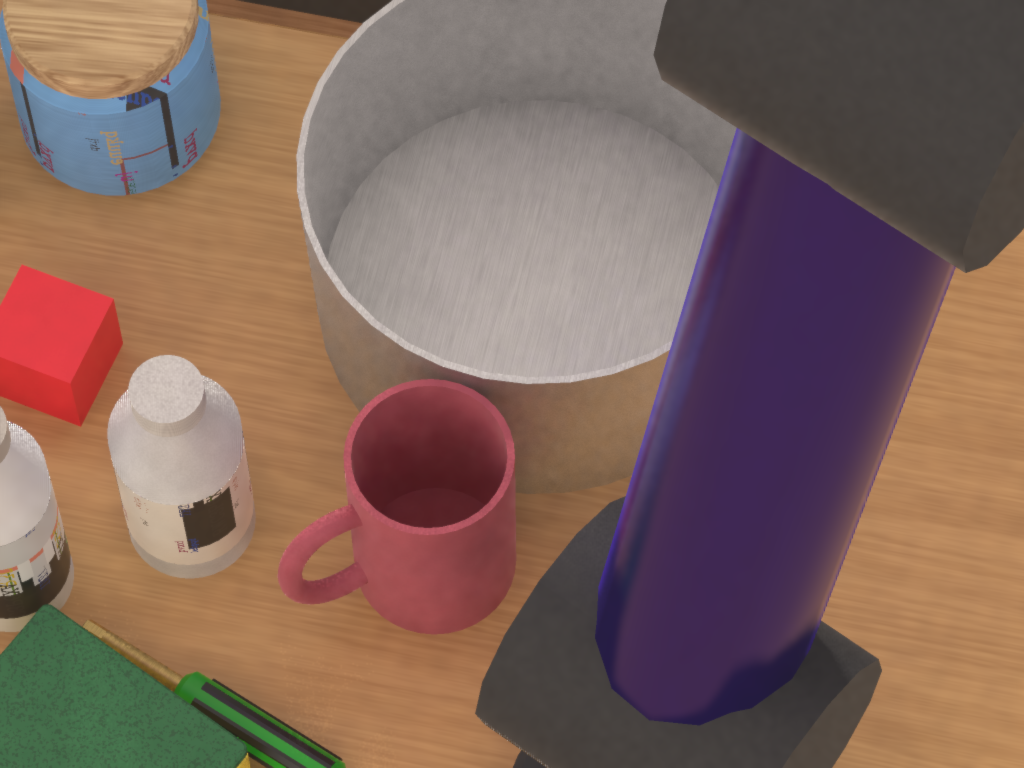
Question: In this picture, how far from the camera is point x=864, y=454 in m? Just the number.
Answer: 1.30

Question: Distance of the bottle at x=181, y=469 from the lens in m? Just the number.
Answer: 1.59

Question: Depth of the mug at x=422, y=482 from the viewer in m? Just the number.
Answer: 1.68

